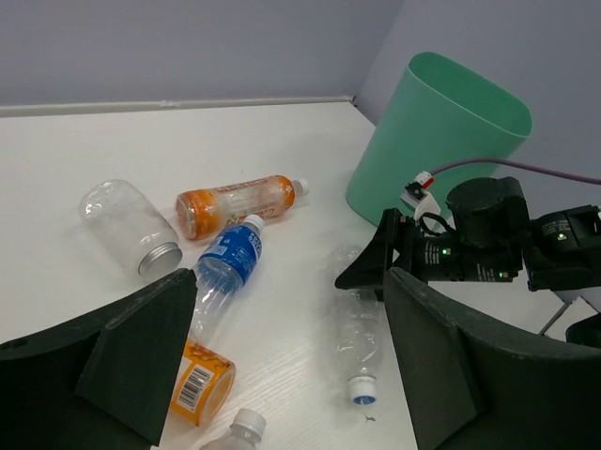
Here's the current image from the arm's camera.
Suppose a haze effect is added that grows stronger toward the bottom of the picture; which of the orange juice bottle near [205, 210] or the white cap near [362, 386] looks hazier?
the white cap

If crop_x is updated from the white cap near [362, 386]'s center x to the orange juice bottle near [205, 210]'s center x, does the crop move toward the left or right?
left

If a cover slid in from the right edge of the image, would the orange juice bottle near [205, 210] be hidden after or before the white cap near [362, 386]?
after

